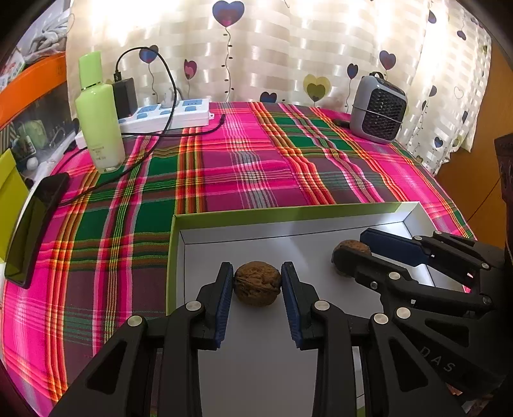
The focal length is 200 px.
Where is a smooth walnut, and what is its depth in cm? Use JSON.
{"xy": [256, 282], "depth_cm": 11.0}
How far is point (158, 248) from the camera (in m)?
0.14
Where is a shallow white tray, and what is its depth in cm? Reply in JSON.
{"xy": [413, 213], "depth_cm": 17.1}
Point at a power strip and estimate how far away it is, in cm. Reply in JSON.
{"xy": [167, 115], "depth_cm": 24.9}
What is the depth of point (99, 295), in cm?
10.8
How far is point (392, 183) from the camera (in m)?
0.24
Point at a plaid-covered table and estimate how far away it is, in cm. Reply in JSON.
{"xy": [256, 160], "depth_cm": 22.6}
